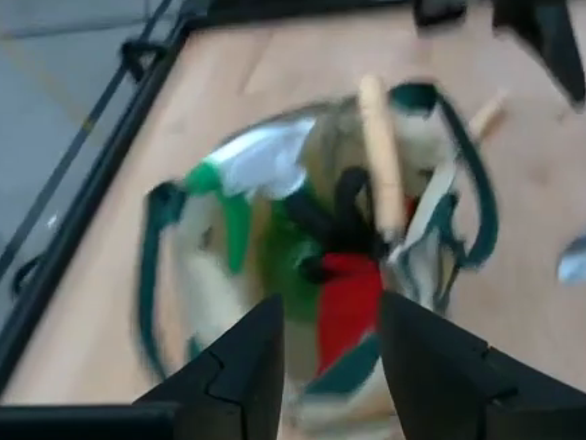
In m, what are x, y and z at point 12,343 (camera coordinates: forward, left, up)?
(0.361, 0.239, -0.105)

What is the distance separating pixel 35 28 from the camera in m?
2.865

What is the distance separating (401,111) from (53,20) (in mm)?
3358

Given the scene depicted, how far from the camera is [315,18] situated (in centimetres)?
60.9

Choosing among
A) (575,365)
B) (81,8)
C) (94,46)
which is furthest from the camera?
(81,8)

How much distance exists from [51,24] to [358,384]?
340.4cm

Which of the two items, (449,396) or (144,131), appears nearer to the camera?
(449,396)

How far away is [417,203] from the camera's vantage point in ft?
0.776

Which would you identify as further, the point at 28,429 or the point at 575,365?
the point at 575,365

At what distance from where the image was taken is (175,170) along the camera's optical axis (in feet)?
1.562

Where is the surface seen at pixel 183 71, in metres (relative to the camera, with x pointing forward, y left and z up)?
(0.594, 0.149, 0.201)

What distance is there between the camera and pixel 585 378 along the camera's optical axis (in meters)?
0.277

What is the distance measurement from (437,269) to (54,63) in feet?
9.495

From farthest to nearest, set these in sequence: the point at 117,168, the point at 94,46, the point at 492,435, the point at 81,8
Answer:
1. the point at 81,8
2. the point at 94,46
3. the point at 117,168
4. the point at 492,435

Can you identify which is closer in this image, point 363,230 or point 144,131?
point 363,230

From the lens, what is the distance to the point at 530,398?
0.188ft

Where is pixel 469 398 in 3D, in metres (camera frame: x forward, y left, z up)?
(0.062, -0.025, -0.026)

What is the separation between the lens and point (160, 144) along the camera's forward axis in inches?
20.00

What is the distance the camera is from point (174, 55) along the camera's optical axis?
0.612m

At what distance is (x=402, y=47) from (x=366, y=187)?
350mm

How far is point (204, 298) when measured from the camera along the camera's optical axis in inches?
9.34

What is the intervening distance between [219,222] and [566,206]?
0.286m

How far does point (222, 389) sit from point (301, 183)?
0.200 m
